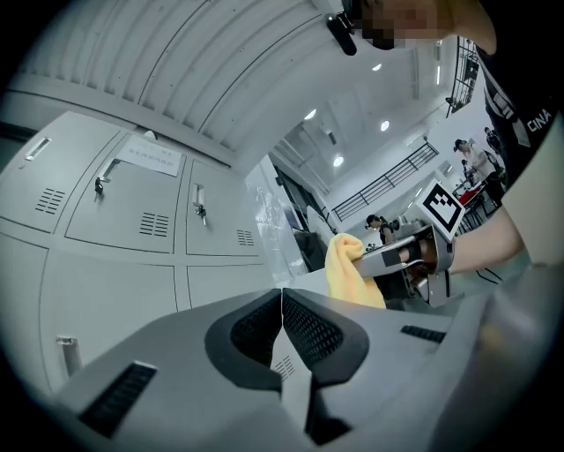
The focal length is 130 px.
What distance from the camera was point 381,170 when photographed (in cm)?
555.4

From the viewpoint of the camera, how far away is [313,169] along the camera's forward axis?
223.45 inches

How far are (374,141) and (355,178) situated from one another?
2.261 meters

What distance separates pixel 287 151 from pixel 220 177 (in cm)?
450.9

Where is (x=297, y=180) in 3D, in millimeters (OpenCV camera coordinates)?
(681, -1782, 5399)

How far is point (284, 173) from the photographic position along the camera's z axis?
4859mm

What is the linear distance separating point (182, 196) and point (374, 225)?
2.426 metres

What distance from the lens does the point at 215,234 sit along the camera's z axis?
39.9cm

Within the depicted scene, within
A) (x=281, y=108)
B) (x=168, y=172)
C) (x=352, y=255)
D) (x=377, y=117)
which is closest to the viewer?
(x=352, y=255)

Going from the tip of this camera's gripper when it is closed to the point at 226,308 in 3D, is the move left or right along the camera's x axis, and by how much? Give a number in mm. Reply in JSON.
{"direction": "left", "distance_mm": 41}

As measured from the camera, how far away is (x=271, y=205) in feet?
3.205

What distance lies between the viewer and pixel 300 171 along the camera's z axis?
5.400m

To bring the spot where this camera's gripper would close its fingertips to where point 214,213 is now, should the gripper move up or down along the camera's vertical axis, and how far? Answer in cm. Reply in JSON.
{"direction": "up", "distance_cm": 8.9}

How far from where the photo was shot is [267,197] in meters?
0.997

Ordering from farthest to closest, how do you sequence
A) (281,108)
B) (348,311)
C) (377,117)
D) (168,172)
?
(377,117) > (281,108) > (168,172) > (348,311)

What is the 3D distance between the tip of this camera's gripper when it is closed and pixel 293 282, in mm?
420

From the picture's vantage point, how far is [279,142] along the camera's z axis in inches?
158.63

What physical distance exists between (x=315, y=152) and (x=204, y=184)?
18.530 ft

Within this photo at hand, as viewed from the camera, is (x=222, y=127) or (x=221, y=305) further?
(x=222, y=127)

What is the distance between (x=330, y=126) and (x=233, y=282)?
19.468ft

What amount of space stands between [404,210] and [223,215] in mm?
8766

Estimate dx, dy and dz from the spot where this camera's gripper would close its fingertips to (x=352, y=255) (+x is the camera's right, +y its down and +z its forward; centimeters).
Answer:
(8.3, -1.2, 4.7)

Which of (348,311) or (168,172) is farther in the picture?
(168,172)

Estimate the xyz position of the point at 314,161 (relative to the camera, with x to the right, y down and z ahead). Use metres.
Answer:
(1.440, -2.705, 5.418)

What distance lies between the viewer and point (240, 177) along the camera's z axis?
64.32 inches

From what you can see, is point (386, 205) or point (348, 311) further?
point (386, 205)

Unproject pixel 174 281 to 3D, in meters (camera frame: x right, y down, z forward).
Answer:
(-0.240, 0.132, 0.241)
